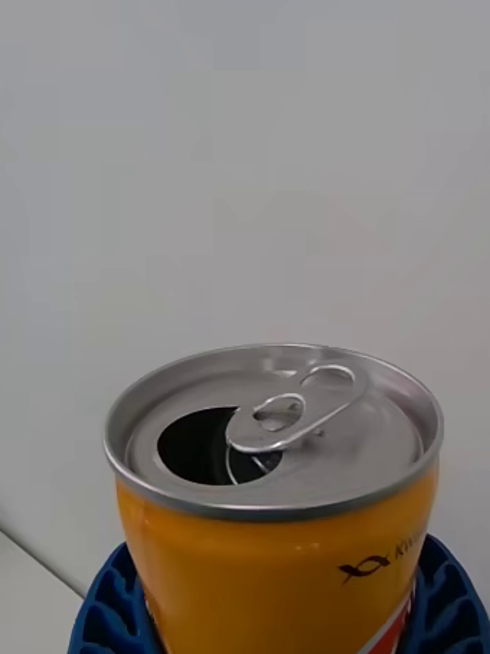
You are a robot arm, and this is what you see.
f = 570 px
which one is more distant the spot at pixel x=87, y=205 or the spot at pixel x=314, y=128
=> The spot at pixel x=87, y=205.
Tell me how far into the scene the spot at pixel x=484, y=509 sits, measured from the camera. Give it in centimetres. No need to be exact. Spell it out.
=> Twenty-two centimetres.
I need to know which of the spot at pixel x=353, y=221 and the spot at pixel x=20, y=199 is farther from the camera.
=> The spot at pixel x=20, y=199.
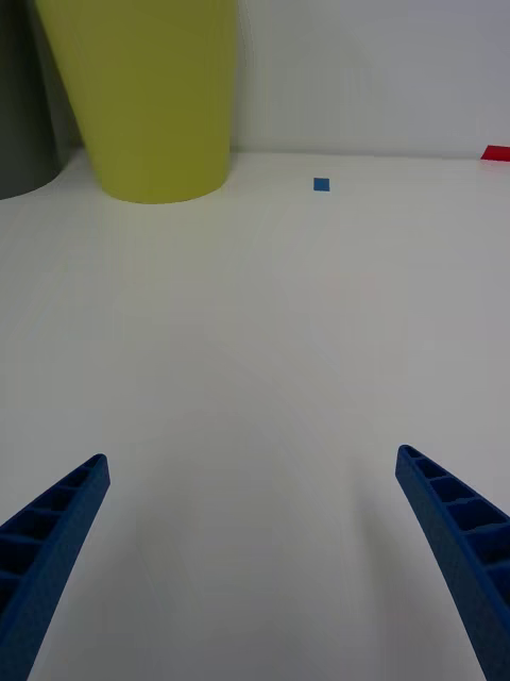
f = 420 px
which one is more distant the spot at pixel x=472, y=449 or the spot at pixel x=32, y=43
=> The spot at pixel x=32, y=43.
Tell me how far into the scene the spot at pixel x=88, y=237 sits, measured from the camera. Give it in centimetres. No need to be exact. Spell it out.
=> Forty centimetres.
I need to know which of the spot at pixel x=341, y=17 and the spot at pixel x=177, y=115 is farther from the camera.
=> The spot at pixel x=341, y=17.
